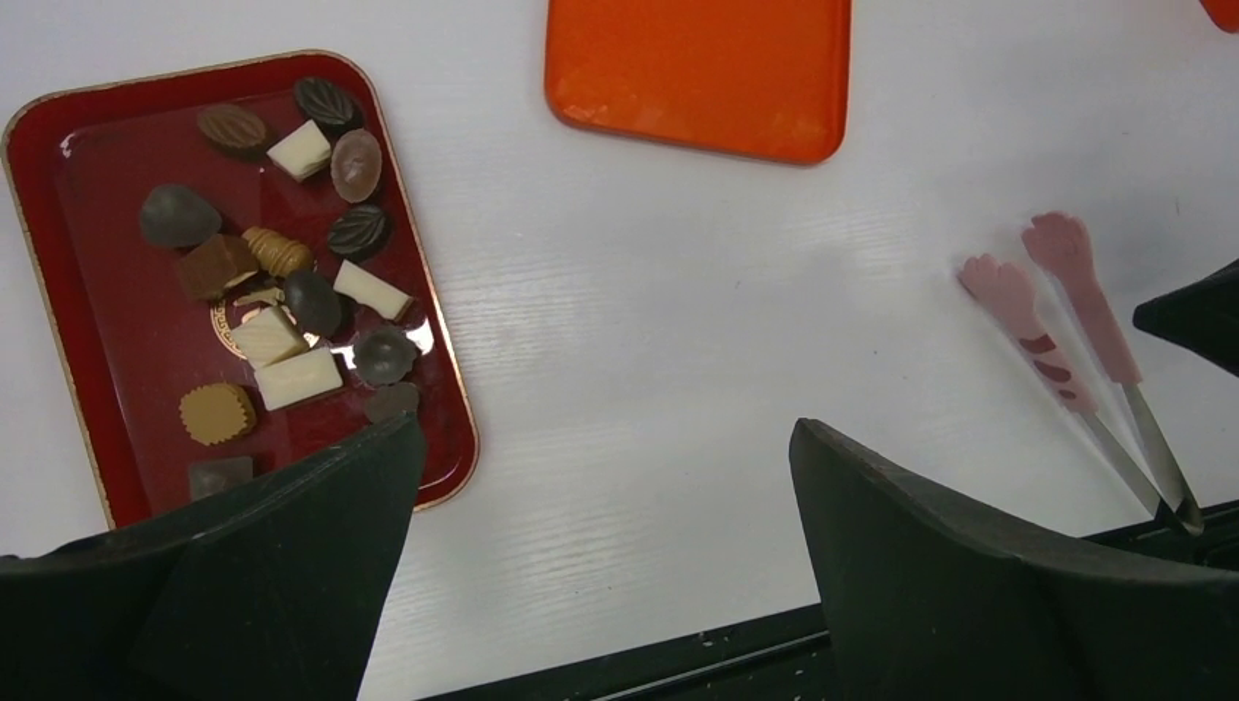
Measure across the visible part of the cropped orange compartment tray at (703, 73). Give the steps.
Physical size: about 19.0 cm
Edges: (545, 82), (846, 82)
Size in the image = 846 - 545 = 301 px
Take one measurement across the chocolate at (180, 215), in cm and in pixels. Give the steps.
Physical size: about 2.9 cm
Edges: (180, 186), (180, 246)
Size in the image = 246 - 186 = 60 px
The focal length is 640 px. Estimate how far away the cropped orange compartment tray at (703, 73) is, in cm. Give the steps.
Depth = focal length * physical size / size in the image = 640 * 19.0 / 301 = 40.4 cm
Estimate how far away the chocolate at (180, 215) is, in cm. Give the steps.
Depth = focal length * physical size / size in the image = 640 * 2.9 / 60 = 30.9 cm
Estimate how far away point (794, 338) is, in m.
0.383
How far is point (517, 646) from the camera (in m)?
0.336
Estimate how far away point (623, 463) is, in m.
0.355
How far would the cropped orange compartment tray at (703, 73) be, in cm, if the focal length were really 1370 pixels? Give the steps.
Depth = focal length * physical size / size in the image = 1370 * 19.0 / 301 = 86.5 cm
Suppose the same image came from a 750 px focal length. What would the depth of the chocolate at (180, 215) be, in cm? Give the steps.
Depth = focal length * physical size / size in the image = 750 * 2.9 / 60 = 36.2 cm
